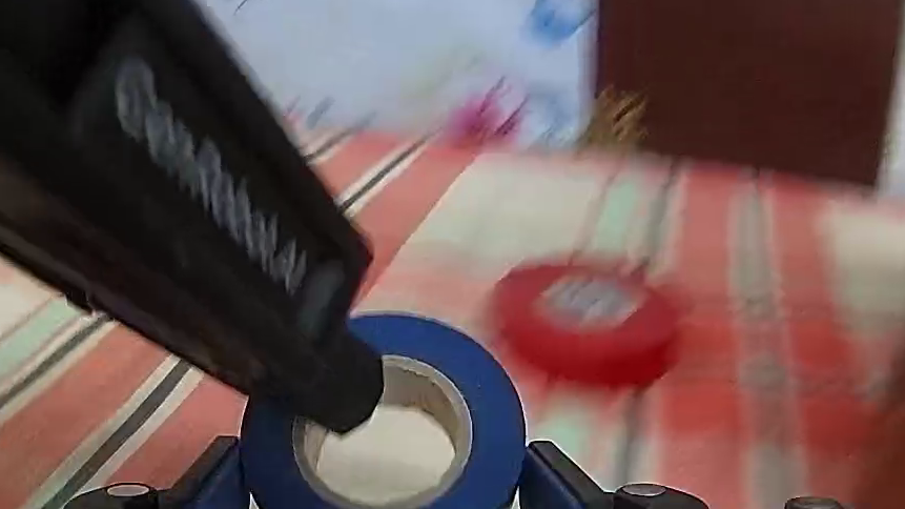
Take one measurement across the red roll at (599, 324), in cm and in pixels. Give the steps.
Physical span ≈ 7.0 cm
Endpoints: (494, 312), (678, 333)
Apparent span = √((678 − 494)² + (333 − 312)²) = 185 px
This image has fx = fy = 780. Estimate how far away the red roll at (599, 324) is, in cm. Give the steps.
Distance = focal length × physical span ÷ apparent span = 780 × 7.0 ÷ 185 = 29.5 cm
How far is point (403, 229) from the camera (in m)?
0.388
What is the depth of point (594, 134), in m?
0.482
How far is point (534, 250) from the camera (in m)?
0.363
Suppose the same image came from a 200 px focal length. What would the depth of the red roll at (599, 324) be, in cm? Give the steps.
Distance = focal length × physical span ÷ apparent span = 200 × 7.0 ÷ 185 = 7.6 cm
